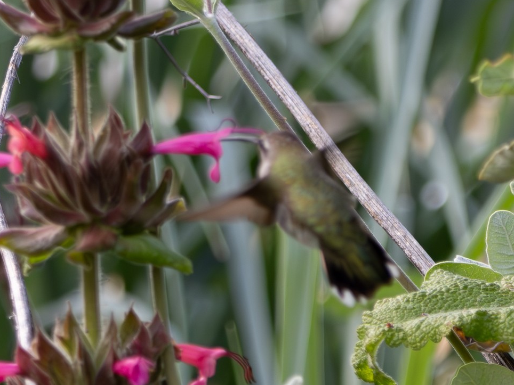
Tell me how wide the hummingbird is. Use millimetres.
30 millimetres

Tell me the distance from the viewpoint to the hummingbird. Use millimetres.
511 millimetres

